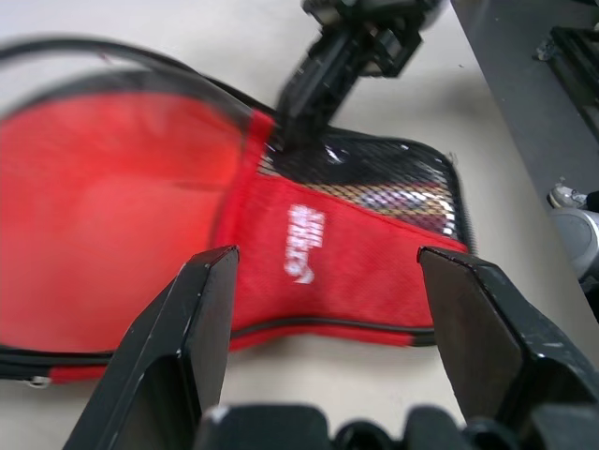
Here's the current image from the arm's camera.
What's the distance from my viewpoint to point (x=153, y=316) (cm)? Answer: approx. 6.6 centimetres
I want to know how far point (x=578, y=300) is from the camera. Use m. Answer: approx. 0.205 metres
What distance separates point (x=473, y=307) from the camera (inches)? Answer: approx. 2.9 inches
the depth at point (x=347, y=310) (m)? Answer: approx. 0.159 metres
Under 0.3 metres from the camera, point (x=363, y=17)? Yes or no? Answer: yes
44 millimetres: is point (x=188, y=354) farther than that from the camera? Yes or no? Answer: yes
